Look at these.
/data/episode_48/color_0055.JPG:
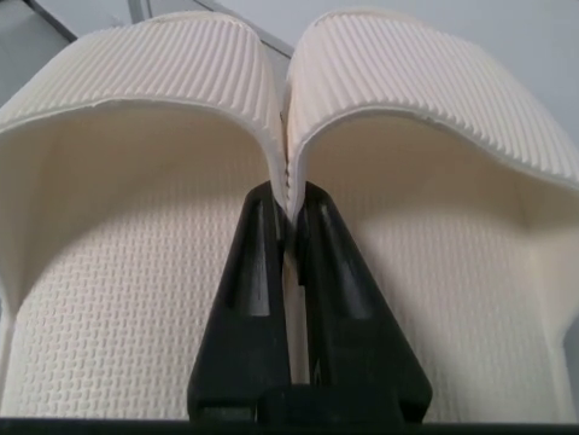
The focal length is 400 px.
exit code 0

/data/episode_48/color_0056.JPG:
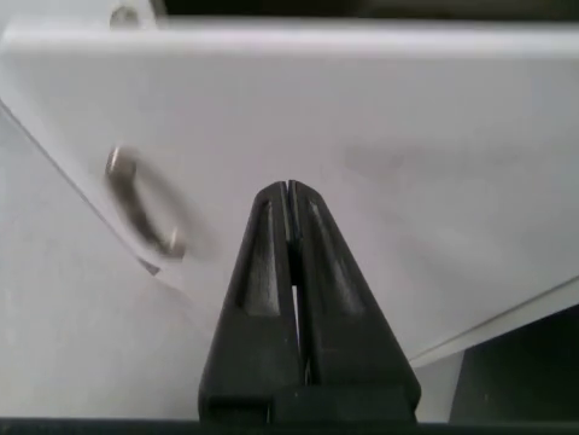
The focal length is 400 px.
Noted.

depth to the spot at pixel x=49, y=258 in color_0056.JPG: 98.3 centimetres
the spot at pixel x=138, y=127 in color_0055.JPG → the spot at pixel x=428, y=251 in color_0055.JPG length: 16.4 centimetres
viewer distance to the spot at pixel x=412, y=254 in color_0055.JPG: 20.4 centimetres
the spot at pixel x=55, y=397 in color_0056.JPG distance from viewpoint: 86.7 centimetres
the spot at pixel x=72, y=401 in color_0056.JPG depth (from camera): 86.3 centimetres
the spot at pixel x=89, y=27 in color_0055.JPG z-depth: 121.6 centimetres
